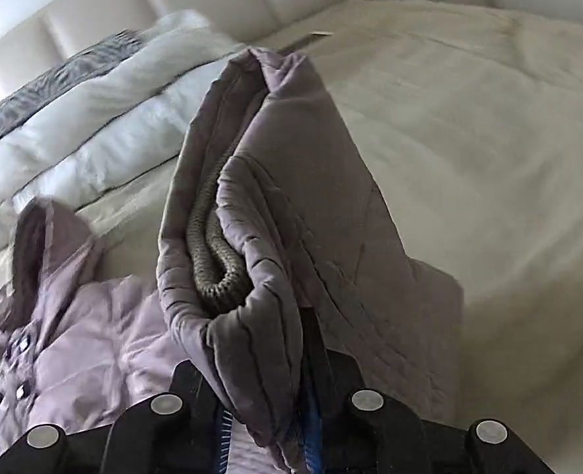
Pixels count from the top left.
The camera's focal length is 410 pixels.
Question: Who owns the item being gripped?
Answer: I can't tell from the photo who owns it.

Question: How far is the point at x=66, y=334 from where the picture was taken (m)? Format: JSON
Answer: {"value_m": 0.418}

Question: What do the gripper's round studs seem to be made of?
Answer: The round studs seem to be made of metal.

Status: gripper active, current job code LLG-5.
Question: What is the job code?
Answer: The job code is LLG-5.

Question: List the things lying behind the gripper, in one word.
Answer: Textiles

